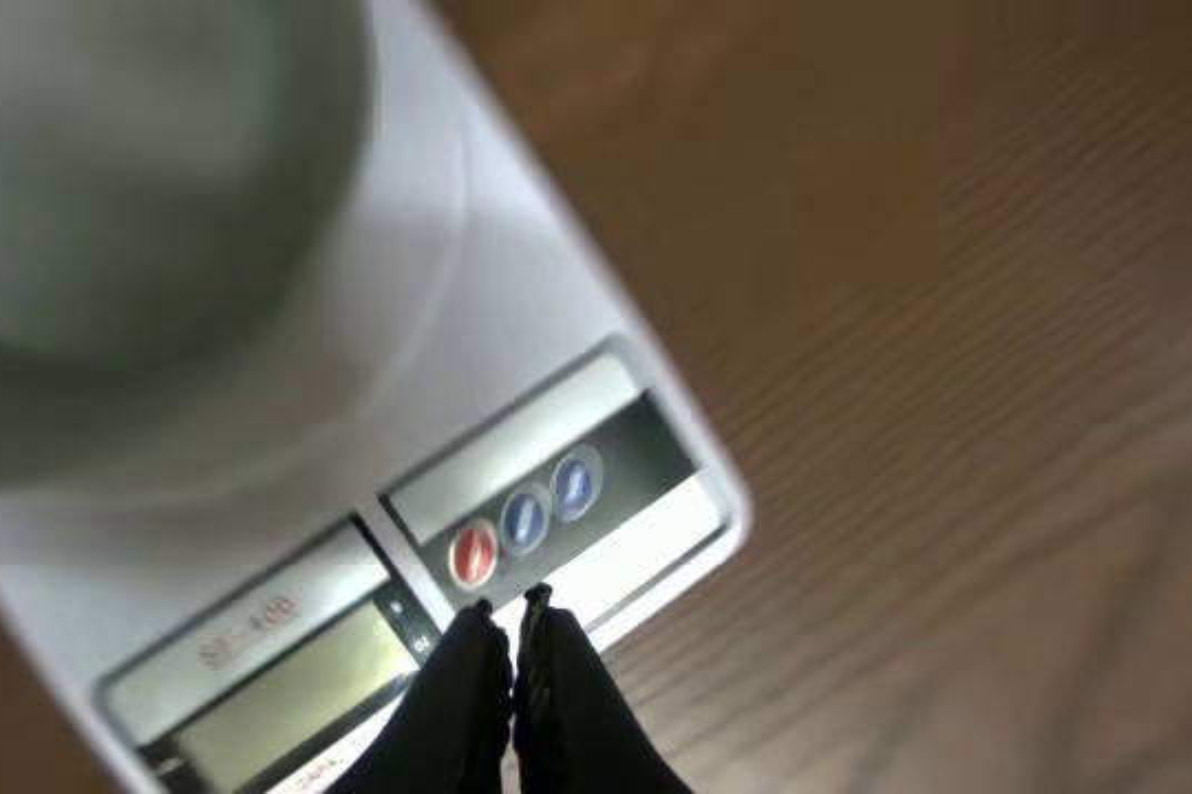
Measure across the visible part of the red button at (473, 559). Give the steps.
Real span ≈ 1.6 cm
Edges: (473, 521), (473, 589)
Span in pixels = 589 − 521 = 68 px
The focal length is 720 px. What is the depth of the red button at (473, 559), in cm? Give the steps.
Distance from the camera = focal length × real span / span in pixels = 720 × 1.6 / 68 = 16.9 cm
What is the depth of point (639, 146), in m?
0.200
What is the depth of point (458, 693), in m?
0.070
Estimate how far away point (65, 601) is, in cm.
15.4
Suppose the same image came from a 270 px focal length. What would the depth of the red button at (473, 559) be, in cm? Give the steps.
Distance from the camera = focal length × real span / span in pixels = 270 × 1.6 / 68 = 6.4 cm
